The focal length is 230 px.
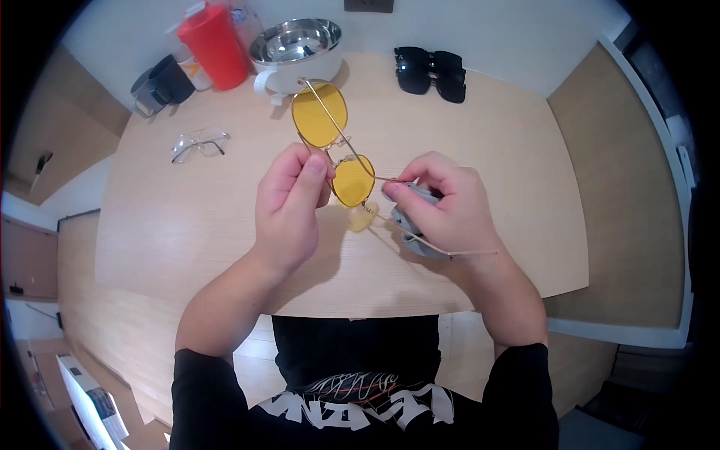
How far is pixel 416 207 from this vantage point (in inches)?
7.93

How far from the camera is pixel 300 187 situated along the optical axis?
175 mm

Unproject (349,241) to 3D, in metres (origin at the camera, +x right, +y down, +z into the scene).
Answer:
(-0.005, 0.002, 0.312)

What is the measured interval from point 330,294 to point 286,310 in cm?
6.6

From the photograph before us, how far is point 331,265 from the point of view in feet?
1.009

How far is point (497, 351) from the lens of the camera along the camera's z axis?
0.275 m

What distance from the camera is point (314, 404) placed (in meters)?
0.252

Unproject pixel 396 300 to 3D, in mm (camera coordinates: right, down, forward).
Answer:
(58, 83, 302)

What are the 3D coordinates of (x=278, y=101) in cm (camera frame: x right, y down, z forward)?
(-12.9, -23.6, 32.9)

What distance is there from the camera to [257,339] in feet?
3.302

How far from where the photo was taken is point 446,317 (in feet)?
3.706

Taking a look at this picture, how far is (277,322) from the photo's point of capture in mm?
534

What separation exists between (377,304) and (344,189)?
0.545 feet

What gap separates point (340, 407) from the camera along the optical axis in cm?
24.8
